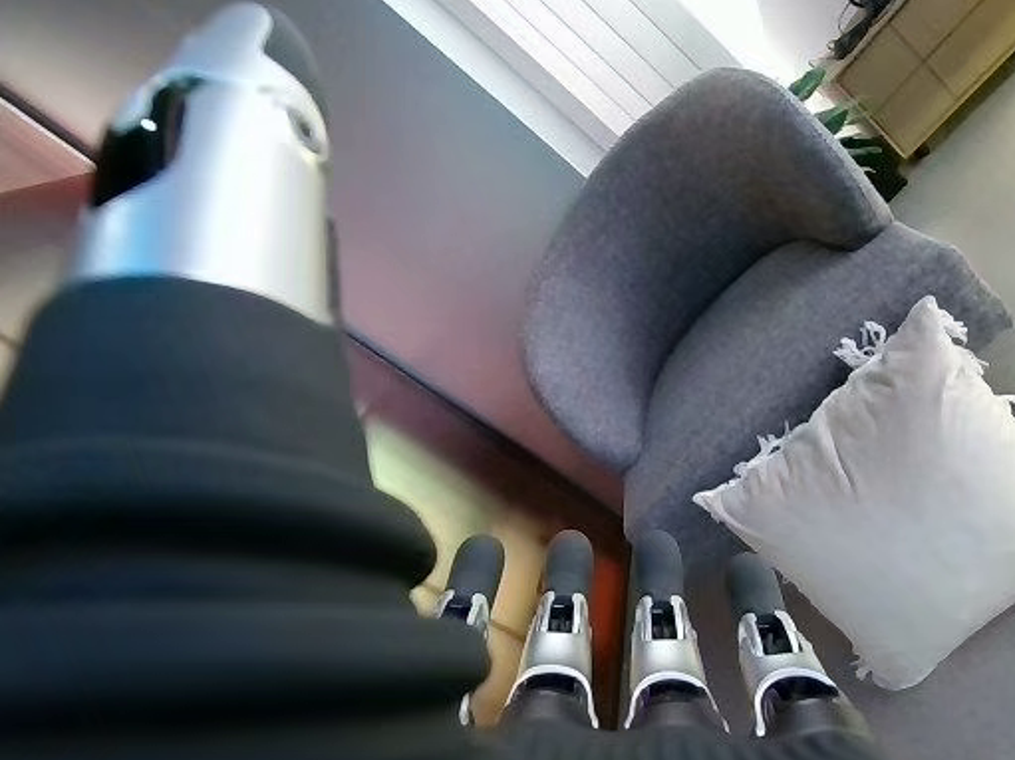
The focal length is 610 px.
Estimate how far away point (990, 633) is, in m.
0.86
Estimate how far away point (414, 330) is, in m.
1.79
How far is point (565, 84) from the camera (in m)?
1.89
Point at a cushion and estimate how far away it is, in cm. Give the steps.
Pixel: (924, 495)
Edge pixels: (823, 403), (1012, 604)
Size in the image = √((1012 - 823)² + (604 - 403)²) = 276 px
Real size ≈ 34.4 cm
Depth = focal length × real size / size in the image = 610 × 34.4 / 276 = 76.0 cm
